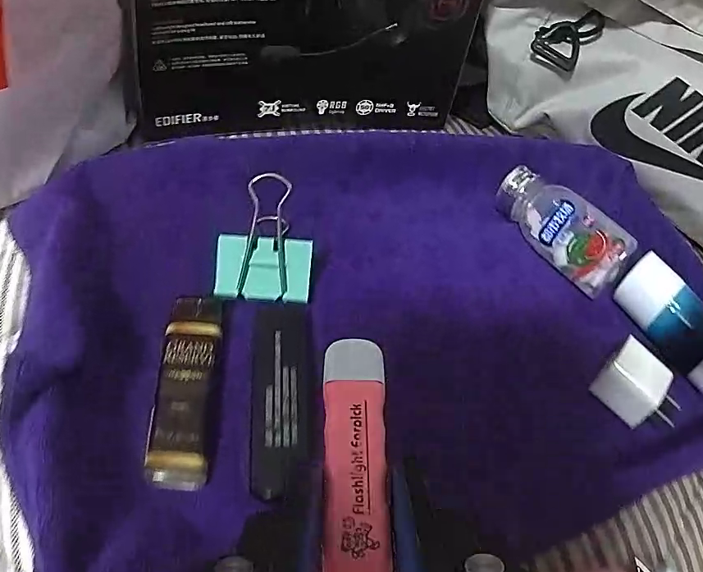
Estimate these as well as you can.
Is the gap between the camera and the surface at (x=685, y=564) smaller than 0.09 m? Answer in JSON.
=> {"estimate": false}
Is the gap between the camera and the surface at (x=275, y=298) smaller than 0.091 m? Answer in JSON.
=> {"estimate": false}
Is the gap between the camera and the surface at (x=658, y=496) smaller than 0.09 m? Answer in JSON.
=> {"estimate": false}
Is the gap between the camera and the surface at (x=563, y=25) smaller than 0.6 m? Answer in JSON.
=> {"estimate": true}
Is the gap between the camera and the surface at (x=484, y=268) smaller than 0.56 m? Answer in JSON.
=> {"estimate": true}
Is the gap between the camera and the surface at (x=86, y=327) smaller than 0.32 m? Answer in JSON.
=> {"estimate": true}
